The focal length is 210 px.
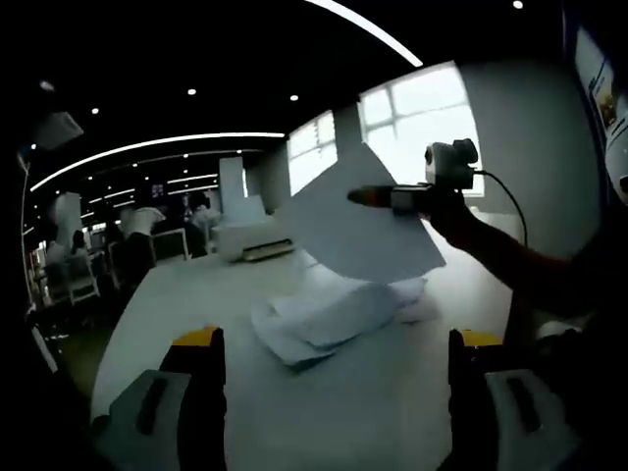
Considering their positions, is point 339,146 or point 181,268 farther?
point 339,146

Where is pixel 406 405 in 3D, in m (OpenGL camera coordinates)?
(0.075, -0.174, -0.148)

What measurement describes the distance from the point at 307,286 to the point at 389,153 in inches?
107.54

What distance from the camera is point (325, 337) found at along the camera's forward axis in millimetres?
289

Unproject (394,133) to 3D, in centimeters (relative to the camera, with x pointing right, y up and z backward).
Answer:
(86.9, 143.1, -257.2)

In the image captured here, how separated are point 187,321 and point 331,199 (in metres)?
0.389

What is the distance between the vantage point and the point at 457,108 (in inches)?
69.89

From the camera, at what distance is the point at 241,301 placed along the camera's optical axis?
434 millimetres

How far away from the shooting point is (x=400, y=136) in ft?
8.241

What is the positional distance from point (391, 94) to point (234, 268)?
9.901 feet

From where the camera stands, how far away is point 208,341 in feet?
0.263

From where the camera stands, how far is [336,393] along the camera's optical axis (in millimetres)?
181

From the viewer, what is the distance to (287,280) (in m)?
0.556

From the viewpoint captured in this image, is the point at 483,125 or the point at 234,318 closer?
the point at 234,318

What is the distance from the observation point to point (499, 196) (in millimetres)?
1681

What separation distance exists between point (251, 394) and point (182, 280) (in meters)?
0.623

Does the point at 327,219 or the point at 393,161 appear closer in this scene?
the point at 327,219
